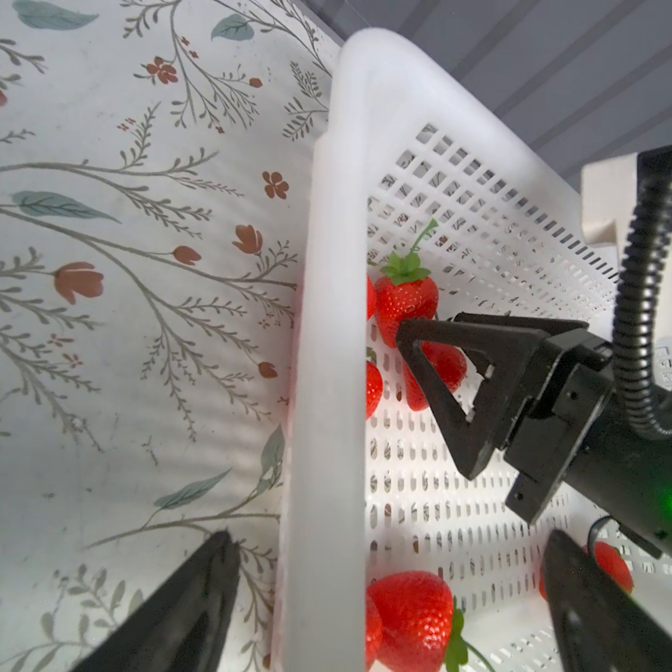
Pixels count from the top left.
How far forward until the jaws are level with the strawberry at (407, 295) (millimetres)?
Answer: Around 132 millimetres
what is distance of the white basket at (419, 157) to the camera
I need it in millimetres.
Answer: Around 178 millimetres
To aim straight at the white basket, how far up or down in the gripper's own frame should the gripper travel (millimetres)?
Answer: Up: 78 millimetres
Which way should I jog the tool to line it up with the white basket, left or right?
Answer: Right
